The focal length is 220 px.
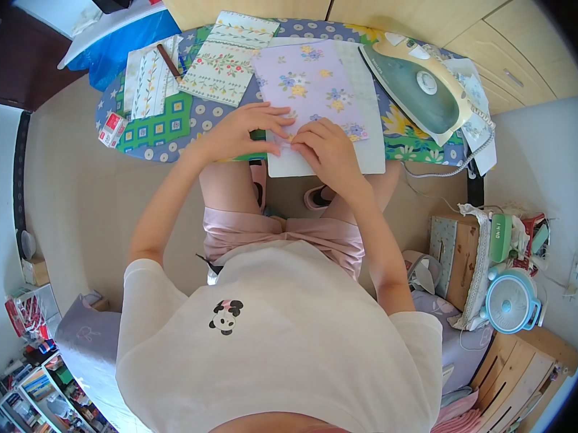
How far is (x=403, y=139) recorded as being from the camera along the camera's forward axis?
0.353 m

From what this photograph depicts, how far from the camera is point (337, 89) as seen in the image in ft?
1.091

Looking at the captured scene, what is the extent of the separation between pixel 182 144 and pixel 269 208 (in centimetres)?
51.4

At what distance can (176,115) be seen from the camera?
1.036 ft

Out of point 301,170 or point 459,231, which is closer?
point 301,170

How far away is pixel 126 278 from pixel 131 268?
1.8cm

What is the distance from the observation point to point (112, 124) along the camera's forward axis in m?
0.277

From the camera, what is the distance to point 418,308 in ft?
2.372

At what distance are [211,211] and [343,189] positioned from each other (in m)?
0.300

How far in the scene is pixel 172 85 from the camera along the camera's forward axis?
303mm

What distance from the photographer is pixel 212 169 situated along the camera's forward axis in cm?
42.0

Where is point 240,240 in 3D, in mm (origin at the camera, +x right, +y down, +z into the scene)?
(-108, 54, 486)

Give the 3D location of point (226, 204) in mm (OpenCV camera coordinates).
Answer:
(-136, -26, 472)

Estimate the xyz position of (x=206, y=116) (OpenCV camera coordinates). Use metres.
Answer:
(-0.133, -0.168, 0.324)

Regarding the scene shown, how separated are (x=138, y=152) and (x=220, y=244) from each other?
0.908ft

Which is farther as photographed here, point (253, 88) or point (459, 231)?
point (459, 231)

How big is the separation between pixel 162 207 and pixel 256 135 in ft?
0.601

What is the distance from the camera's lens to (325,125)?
0.300 metres

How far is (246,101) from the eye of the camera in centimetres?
32.8

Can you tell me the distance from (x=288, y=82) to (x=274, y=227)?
37.1 centimetres

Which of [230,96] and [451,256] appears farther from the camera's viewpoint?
[451,256]
